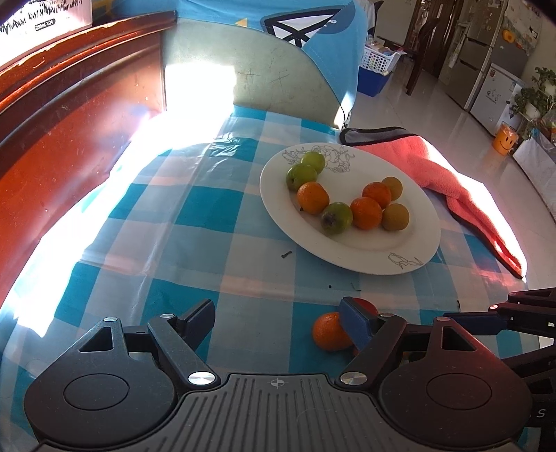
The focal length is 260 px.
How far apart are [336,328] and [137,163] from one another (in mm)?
288

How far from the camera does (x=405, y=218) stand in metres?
0.239

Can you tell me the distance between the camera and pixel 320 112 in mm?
381

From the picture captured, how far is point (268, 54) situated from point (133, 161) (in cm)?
24.7

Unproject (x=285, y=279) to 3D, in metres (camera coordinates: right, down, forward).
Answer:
(0.005, 0.031, 0.207)

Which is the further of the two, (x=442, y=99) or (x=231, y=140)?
(x=442, y=99)

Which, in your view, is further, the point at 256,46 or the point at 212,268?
the point at 256,46

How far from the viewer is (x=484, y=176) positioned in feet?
4.050

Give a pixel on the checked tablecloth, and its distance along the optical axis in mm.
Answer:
(209, 208), 243 mm

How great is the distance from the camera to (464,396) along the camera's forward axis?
0.043 m

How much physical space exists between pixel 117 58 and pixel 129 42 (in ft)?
0.094

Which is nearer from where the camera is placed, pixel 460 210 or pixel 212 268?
pixel 212 268

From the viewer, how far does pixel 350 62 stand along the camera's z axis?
31.1 centimetres

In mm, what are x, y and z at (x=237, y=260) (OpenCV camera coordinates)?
(-34, 17, 211)

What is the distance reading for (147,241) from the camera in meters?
0.211

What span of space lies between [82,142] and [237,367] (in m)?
0.270

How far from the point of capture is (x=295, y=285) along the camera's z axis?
20.4 centimetres

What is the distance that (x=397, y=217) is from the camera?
237mm
